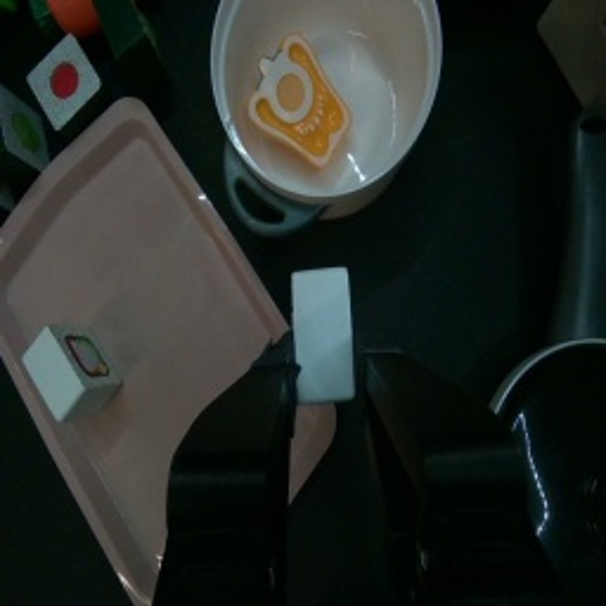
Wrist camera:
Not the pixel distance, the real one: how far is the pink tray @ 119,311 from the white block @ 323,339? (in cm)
18.0 cm
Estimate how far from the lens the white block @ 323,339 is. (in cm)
12.5 cm
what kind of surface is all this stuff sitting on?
a dark, black-looking surface
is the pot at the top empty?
no, something's in it
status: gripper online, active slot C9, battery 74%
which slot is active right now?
the active slot is C9.
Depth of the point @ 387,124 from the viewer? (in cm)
22.9 cm
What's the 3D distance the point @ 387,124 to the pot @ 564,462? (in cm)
18.0 cm
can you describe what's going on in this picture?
a black gripper is holding a white block over a dark surface, next to a pink tray with another white block on it. above it there's a white pot with an orange and white item inside, and part of a dark pan shows at the right. a few colorful blocks and other things sit in the top left corner.
